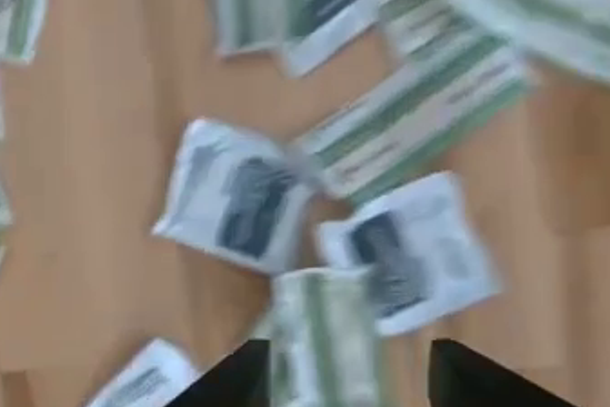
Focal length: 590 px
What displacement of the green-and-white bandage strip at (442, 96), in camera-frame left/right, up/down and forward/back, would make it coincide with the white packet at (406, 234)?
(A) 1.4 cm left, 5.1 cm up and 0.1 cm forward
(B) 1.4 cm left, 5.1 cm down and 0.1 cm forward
B
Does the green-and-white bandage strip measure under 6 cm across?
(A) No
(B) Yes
B
